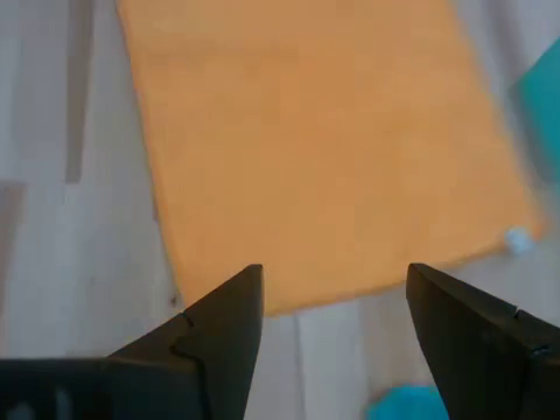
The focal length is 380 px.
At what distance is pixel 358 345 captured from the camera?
9.85 inches

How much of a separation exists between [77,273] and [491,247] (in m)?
0.299

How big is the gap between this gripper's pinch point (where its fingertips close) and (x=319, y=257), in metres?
0.155

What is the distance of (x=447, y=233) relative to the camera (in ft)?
0.955

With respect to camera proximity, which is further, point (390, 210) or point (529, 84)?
point (529, 84)

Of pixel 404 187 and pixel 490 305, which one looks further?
pixel 404 187

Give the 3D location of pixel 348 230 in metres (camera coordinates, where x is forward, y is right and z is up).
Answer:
(0.273, 0.050, -0.015)

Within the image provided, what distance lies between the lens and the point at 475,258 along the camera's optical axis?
290 millimetres

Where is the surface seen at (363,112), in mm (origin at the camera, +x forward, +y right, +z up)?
(303, 68, 79)

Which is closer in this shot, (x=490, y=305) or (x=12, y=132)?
(x=490, y=305)

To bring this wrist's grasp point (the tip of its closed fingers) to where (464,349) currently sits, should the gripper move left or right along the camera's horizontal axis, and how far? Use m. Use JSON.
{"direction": "right", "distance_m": 0.021}

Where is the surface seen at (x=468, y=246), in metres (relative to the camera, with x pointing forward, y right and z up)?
(0.292, 0.150, -0.029)

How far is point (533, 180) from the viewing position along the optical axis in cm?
32.8

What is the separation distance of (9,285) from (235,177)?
14.4 centimetres

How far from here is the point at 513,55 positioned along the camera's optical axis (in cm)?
37.0

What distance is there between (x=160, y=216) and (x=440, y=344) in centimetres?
19.8

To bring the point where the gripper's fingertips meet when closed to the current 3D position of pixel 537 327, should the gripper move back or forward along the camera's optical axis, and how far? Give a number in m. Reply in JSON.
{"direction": "back", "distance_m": 0.044}

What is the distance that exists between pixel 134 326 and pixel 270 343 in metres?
0.082

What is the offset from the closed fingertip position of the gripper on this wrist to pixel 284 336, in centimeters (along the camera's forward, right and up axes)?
(13.3, -1.4, -6.2)

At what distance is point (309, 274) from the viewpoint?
0.257 metres

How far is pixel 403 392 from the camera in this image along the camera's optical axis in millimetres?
244

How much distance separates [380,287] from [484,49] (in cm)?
27.0

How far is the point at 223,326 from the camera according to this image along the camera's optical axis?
0.224 ft

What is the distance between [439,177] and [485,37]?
0.177 meters

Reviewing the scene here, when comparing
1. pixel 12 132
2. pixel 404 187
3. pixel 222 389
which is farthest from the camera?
pixel 404 187

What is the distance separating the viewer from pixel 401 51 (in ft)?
1.087

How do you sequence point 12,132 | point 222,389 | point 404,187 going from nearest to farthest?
point 222,389
point 12,132
point 404,187
